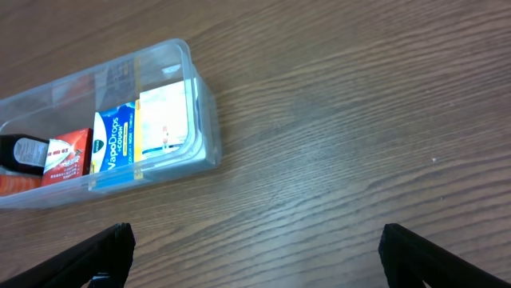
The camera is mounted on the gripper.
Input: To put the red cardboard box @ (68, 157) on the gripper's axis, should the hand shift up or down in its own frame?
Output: The gripper should go down.
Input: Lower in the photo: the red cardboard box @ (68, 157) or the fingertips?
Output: In the photo, the fingertips appear lower than the red cardboard box @ (68, 157).
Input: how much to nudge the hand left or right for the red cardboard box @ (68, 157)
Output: Close to 25.2 cm to the left.
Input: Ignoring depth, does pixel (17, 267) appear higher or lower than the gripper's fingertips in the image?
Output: Pixel (17, 267) is lower in the image.
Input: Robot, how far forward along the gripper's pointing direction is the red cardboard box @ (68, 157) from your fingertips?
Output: Approx. 23.5 cm.
